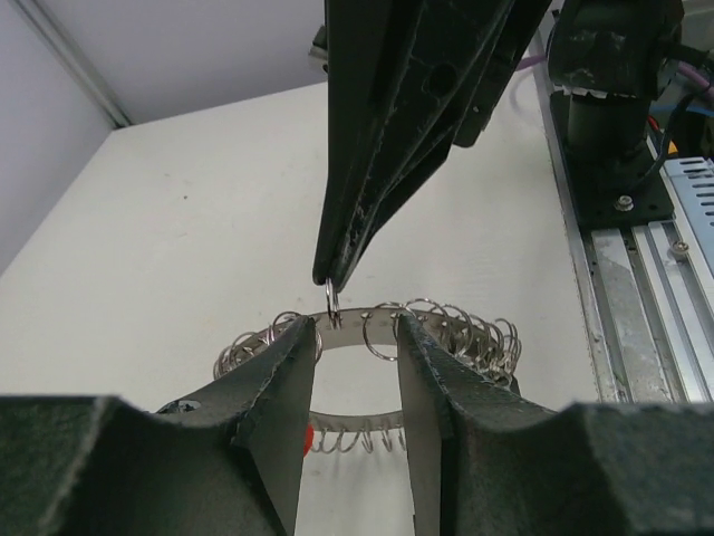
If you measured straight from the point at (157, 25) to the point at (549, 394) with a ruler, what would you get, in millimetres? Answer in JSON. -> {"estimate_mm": 760}
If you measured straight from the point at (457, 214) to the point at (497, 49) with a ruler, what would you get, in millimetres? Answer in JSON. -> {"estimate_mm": 279}
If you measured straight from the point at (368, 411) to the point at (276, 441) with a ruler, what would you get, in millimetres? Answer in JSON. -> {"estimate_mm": 255}
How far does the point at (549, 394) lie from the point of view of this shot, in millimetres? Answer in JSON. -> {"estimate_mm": 293}
